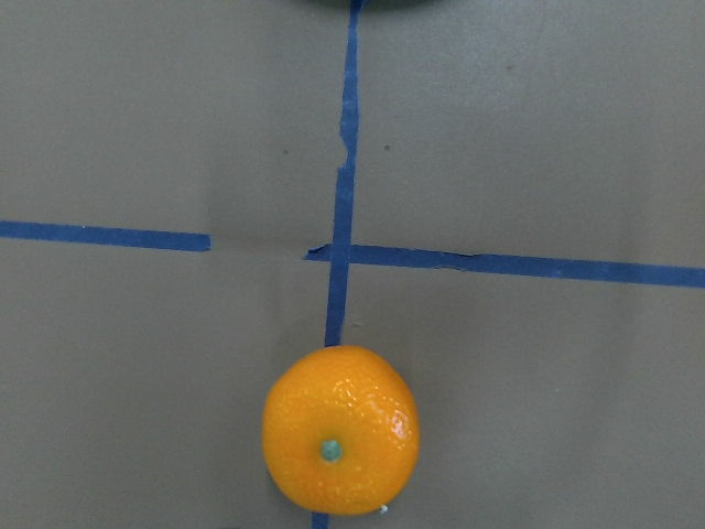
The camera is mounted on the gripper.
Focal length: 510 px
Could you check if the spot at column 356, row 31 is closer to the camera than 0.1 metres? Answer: No
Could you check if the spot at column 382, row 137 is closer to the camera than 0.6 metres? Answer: Yes
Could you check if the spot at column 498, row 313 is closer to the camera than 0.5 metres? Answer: Yes
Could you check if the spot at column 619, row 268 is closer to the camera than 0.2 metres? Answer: No
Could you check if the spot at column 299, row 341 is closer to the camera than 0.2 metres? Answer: No
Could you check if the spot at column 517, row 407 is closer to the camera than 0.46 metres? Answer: Yes
